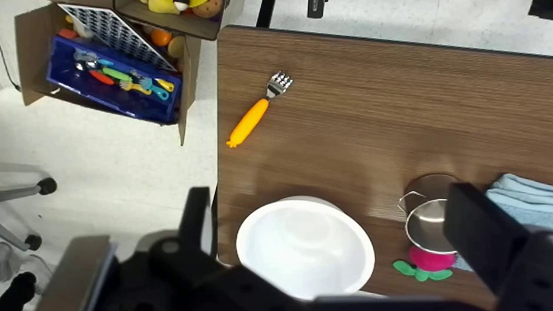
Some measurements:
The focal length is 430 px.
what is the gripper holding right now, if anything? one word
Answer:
nothing
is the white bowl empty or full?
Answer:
empty
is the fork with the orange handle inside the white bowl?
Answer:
no, it's on the table
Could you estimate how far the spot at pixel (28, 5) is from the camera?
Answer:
145 centimetres
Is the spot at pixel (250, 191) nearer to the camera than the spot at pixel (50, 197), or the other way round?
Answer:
the spot at pixel (250, 191)
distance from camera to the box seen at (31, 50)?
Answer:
121 centimetres
